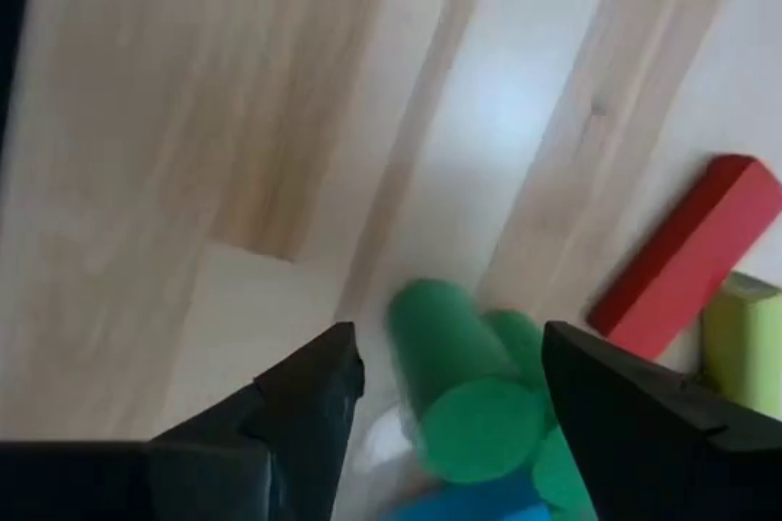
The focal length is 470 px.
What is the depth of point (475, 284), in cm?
15.8
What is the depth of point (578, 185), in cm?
15.4
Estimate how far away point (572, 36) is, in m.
0.139
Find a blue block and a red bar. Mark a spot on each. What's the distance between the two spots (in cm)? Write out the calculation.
Blue block: at (500, 500), depth ≈ 16.5 cm
Red bar: at (729, 209), depth ≈ 15.1 cm
Difference across the image ≈ 12.4 cm
Depth difference = 16.5 − 15.1 = 1.4 cm
Total distance = √(difference across the image² + depth difference²) = √(12.4² + 1.4²) = 12.5 cm
